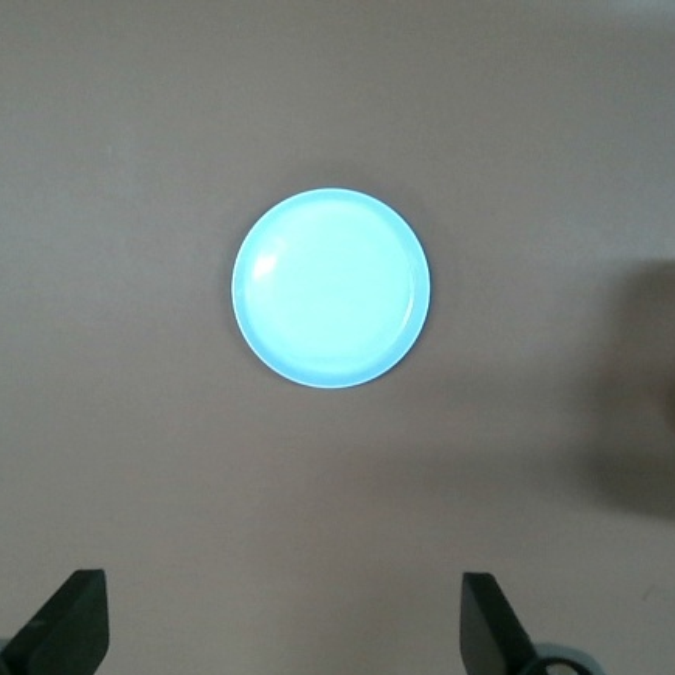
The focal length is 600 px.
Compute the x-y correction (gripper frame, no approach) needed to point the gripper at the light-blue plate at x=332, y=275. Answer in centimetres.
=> 2.0 centimetres right and 12.5 centimetres up
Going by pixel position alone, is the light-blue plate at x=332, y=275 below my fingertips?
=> no
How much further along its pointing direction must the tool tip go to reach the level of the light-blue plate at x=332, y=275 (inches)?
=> 16.7 inches
